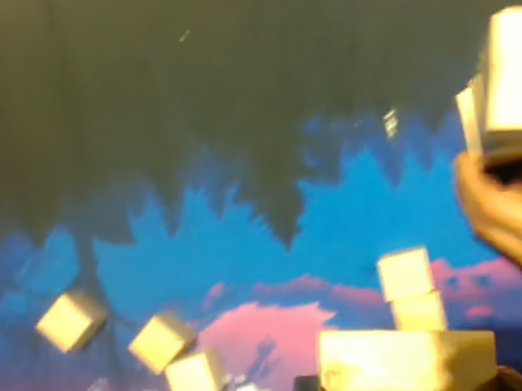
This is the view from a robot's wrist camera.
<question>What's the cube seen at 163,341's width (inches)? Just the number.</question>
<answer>1.5</answer>
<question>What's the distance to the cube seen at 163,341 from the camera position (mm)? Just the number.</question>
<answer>492</answer>
